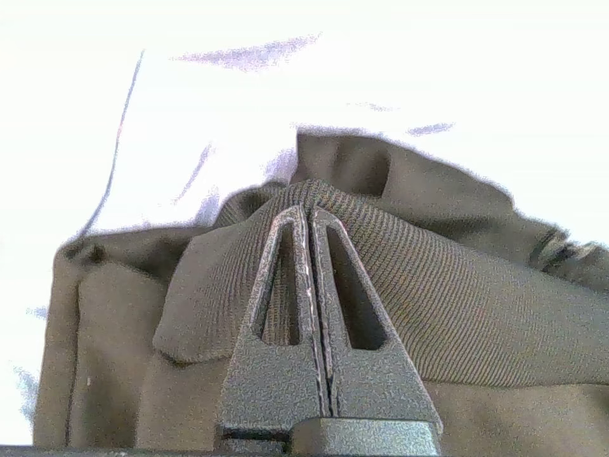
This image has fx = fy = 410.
Tell me how far it is between the spot at pixel [240, 22] and the spot at pixel [432, 113].
(a) 29 millimeters
(b) 87 millimeters
(c) 51 millimeters
(d) 151 millimeters
d
how far apart the spot at pixel [378, 85] and the spot at pixel [188, 66]
(a) 134 millimeters
(b) 73 millimeters
a
distance from camera to the spot at pixel [389, 118]?
(a) 605 millimeters
(b) 303 millimeters
(c) 1208 millimeters
(d) 152 millimeters
b
What is the depth value of the spot at pixel [378, 85]?
(a) 74 millimeters
(b) 150 millimeters
(c) 610 millimeters
(d) 302 millimeters
d
Between the spot at pixel [188, 66] and the spot at pixel [519, 58], which is further from where the shot was taken?
(a) the spot at pixel [188, 66]
(b) the spot at pixel [519, 58]
b
